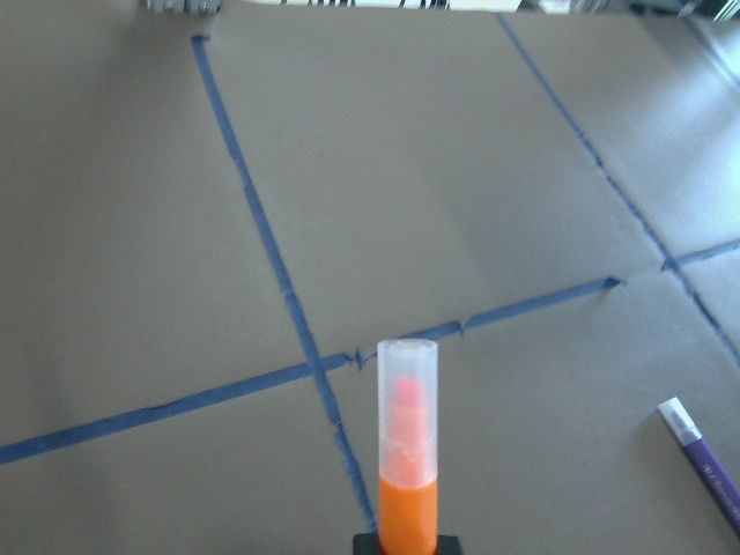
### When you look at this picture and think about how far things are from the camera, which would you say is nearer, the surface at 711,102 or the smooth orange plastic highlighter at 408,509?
Comparing the surface at 711,102 with the smooth orange plastic highlighter at 408,509, the nearer to the camera is the smooth orange plastic highlighter at 408,509.

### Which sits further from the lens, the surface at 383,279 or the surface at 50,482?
Out of the surface at 50,482 and the surface at 383,279, the one further from the camera is the surface at 383,279.

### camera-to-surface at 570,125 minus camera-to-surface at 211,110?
From the camera, the surface at 570,125 is more distant than the surface at 211,110 by 0.161 metres.

